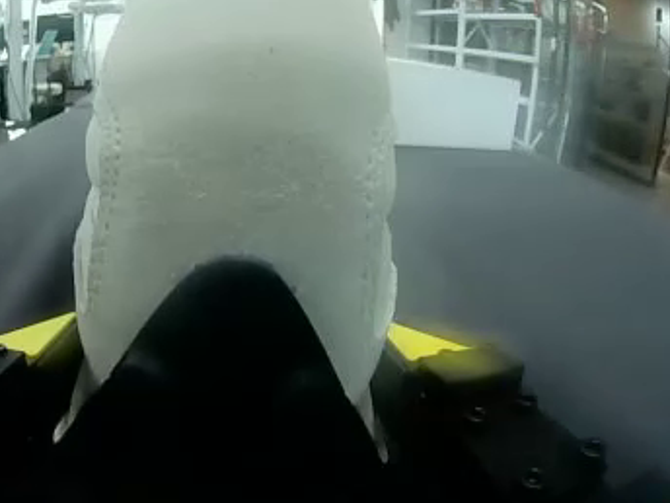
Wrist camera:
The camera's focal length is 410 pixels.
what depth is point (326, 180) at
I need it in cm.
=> 7.4 cm.
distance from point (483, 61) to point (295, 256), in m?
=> 4.447 m.
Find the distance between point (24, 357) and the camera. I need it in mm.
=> 67 mm.
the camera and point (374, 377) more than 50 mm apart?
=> Yes.
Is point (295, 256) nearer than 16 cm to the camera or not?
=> Yes.
